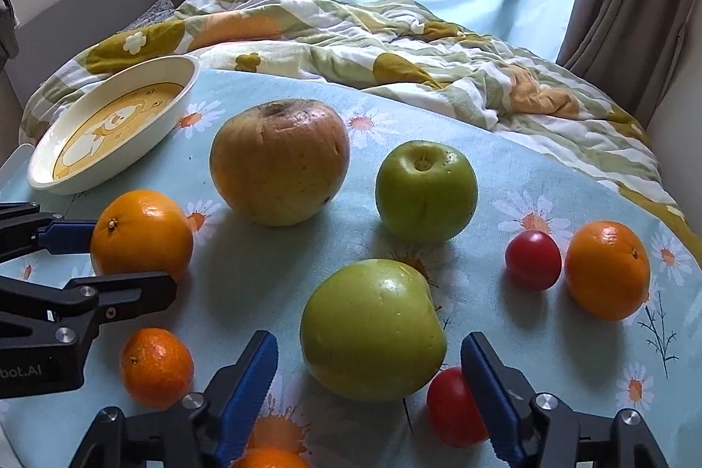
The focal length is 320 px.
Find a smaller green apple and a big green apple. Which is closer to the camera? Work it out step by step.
Smaller green apple: pixel (424, 190), depth ≈ 13.7 cm
Big green apple: pixel (372, 329), depth ≈ 9.7 cm
Compare the depths: 9.7 < 13.7
Closer: big green apple
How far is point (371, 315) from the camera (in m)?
0.10
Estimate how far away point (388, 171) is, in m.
0.15
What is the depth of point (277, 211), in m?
0.15
